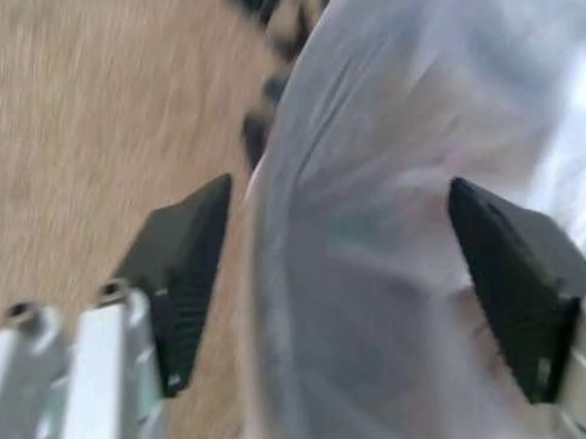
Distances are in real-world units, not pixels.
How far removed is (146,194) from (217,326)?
4.62 inches

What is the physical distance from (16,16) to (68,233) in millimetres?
163

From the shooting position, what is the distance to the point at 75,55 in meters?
0.381

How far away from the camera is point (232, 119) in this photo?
411 millimetres

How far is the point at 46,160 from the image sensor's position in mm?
365

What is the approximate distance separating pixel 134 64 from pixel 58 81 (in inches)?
2.68

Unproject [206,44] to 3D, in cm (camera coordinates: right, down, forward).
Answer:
(-9.0, -13.9, 41.3)

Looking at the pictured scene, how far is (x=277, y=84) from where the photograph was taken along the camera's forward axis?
0.426 m

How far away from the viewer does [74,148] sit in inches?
14.63

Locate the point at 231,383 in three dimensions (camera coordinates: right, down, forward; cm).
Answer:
(-5.8, 11.6, 37.8)

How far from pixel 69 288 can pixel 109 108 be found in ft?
0.428

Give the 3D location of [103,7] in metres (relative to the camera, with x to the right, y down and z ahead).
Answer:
(-0.188, -0.158, 0.391)

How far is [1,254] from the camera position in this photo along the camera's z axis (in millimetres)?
348

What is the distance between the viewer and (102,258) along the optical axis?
14.42 inches

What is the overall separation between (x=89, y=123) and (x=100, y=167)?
3.4cm

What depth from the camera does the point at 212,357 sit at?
0.378 meters

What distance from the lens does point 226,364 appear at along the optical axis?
0.380 m

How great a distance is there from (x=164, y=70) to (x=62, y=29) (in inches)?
3.81
